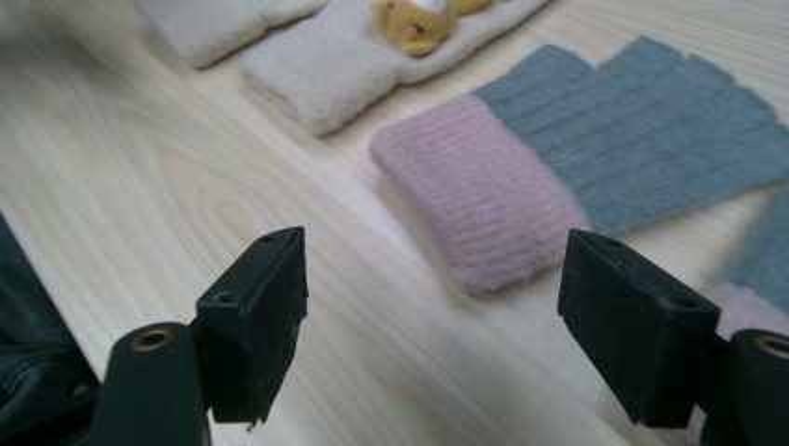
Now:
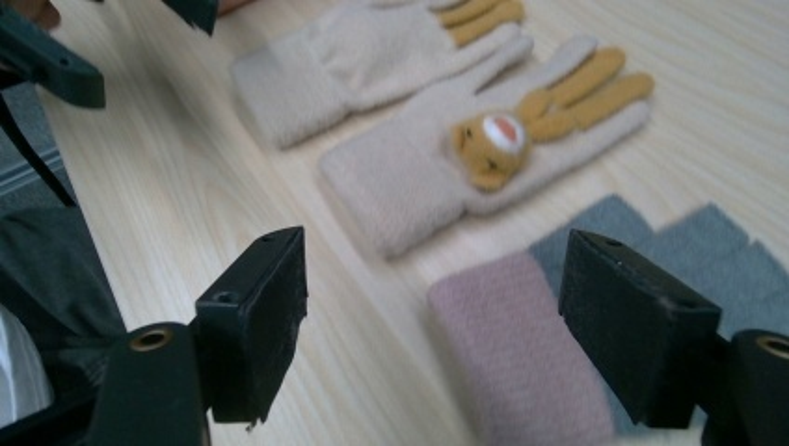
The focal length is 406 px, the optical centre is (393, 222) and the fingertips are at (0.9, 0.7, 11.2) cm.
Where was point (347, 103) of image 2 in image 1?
[263, 13]
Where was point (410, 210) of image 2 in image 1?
[340, 78]
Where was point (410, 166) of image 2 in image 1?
[335, 47]
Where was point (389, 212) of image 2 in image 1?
[318, 82]
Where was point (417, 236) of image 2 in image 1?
[352, 108]
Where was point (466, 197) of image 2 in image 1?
[397, 63]
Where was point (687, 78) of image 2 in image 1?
out of view
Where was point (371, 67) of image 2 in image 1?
out of view
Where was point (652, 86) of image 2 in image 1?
out of view
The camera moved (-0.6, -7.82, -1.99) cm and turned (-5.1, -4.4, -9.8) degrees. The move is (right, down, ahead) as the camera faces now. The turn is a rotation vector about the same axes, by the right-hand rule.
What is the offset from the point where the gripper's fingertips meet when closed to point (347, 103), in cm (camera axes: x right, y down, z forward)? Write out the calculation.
Same point in image 1: (263, 13)
Lens distortion: small
Corrected for the turn = (263, 13) rotated by (5.1, 4.4, 9.8) degrees = (332, -48)
Shift in y = -48 - 103 = -151 px
Pixels from centre = -48 - 222 = -270 px
Depth = (focal length × move down - pixels from centre × move ahead) / shift = (406 × (-7.82) - (-270) × (-1.99)) / (-151) = (-3174.92 - 537.3) / (-151) = -3712.22 / (-151) = 24.6 cm
Right of the camera = (x - centre x) × depth / focal length = (347 - 393) × 24.6 / 406 = -2.8 cm
Down from the camera = (y - centre y) × depth / focal length = (103 - 222) × 24.6 / 406 = -7.2 cm
From the fingertips = (right, down, depth) - fingertips = (-2.8, -7.2, 24.6) - (0.9, 0.7, 11.2) = (-3.7, -7.9, 13.4) cm
Between the fingers? no
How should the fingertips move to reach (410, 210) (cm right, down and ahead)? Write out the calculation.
Same point in image 1: (340, 78)
Lens distortion: small
Corrected for the turn = (340, 78) rotated by (5.1, 4.4, 9.8) degrees = (399, 32)
Shift in y = 32 - 210 = -178 px
Pixels from centre = 32 - 222 = -190 px
Depth = (focal length × move down - pixels from centre × move ahead) / shift = (406 × (-7.82) - (-190) × (-1.99)) / (-178) = (-3174.92 - 378.1) / (-178) = -3553.02 / (-178) = 20.0 cm
Right of the camera = (x - centre x) × depth / focal length = (410 - 393) × 20.0 / 406 = 0.8 cm
Down from the camera = (y - centre y) × depth / focal length = (210 - 222) × 20.0 / 406 = -0.6 cm
From the fingertips = (right, down, depth) - fingertips = (0.8, -0.6, 20.0) - (0.9, 0.7, 11.2) = (-0.1, -1.3, 8.8) cm
Between the fingers? no
